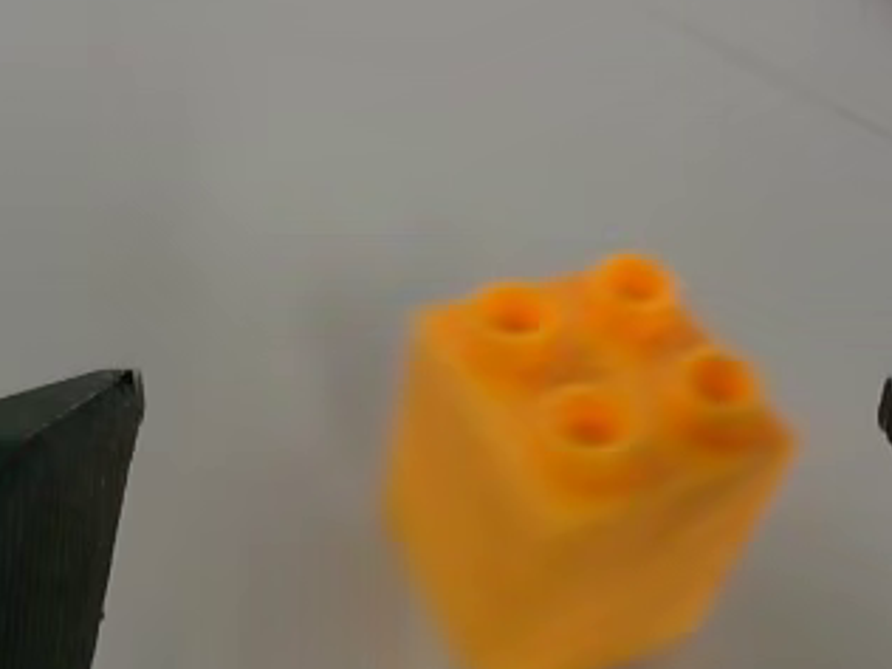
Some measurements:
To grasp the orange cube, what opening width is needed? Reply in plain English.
The orange cube: about 49 millimetres.
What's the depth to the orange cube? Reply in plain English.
119 millimetres or so.
